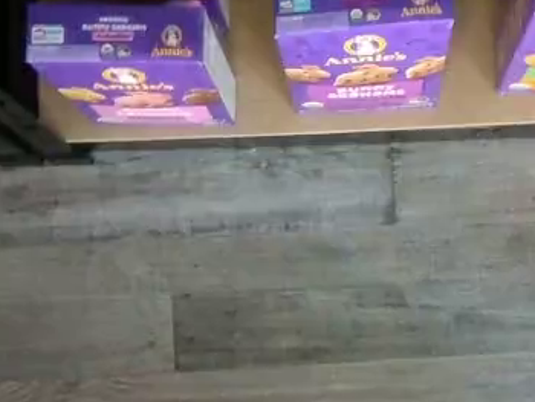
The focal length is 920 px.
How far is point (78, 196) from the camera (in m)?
0.990
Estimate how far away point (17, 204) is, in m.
0.992
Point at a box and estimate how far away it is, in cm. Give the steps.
Location: (363, 42)
Edges: (279, 46), (450, 36)
Size in the image = √((450 - 279)² + (46 - 36)²) = 171 px
Actual size ≈ 13.7 cm
Depth = focal length × actual size / size in the image = 920 × 13.7 / 171 = 73.7 cm
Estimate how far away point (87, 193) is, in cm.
99.0
